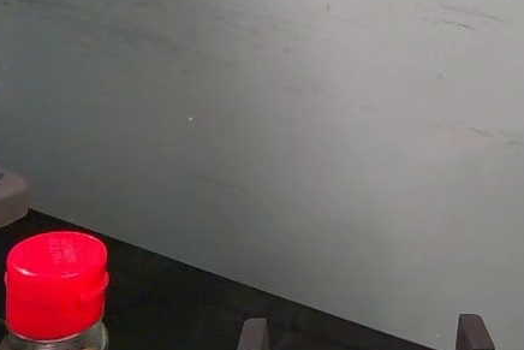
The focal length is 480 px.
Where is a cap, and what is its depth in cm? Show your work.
Position in the image: (57, 277)
Edges: (57, 232), (57, 338)
Span in the image = 338 - 232 = 106 px
Real span ≈ 3.4 cm
Distance = focal length × real span / span in the image = 480 × 3.4 / 106 = 15.4 cm
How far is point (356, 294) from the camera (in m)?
0.753
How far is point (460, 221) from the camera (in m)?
0.681
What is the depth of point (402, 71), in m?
0.643
